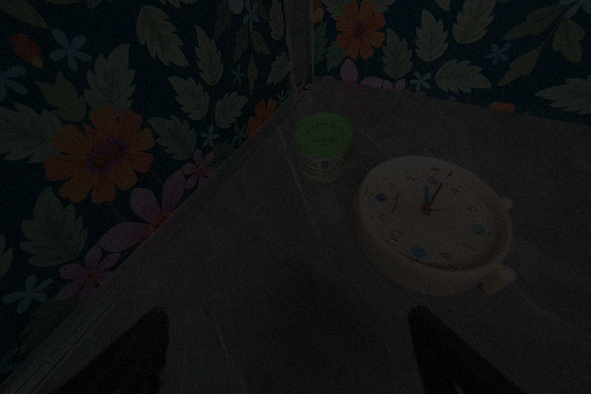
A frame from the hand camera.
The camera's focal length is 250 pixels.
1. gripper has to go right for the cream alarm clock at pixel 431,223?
Yes.
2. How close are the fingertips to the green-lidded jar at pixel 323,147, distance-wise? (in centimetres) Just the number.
20
